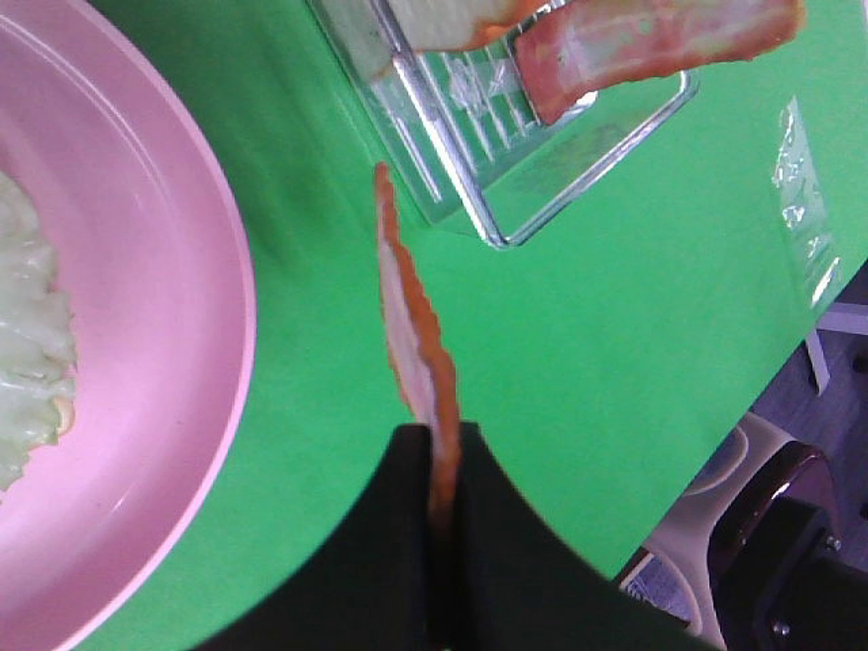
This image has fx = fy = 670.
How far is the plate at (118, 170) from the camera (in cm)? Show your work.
Real size ≈ 15.6 cm
Opposite edges: (127, 41), (127, 597)
Size in the image = 597 − 41 = 556 px
Depth = focal length × real size / size in the image = 670 × 15.6 / 556 = 18.8 cm
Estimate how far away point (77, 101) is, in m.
0.195
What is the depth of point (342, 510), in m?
0.272
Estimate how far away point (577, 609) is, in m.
0.065
